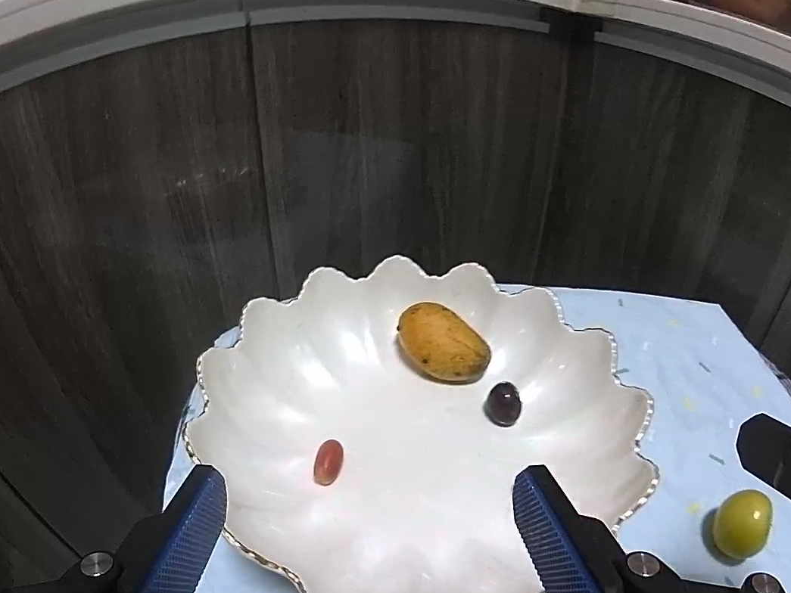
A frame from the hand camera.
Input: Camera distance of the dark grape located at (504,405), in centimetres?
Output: 31.4 centimetres
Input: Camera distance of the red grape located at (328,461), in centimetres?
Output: 28.2 centimetres
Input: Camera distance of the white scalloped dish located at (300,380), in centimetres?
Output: 33.8 centimetres
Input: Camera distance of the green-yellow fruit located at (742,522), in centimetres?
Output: 21.1 centimetres
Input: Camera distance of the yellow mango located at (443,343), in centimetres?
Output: 33.7 centimetres
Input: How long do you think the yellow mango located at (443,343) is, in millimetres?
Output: 76 millimetres
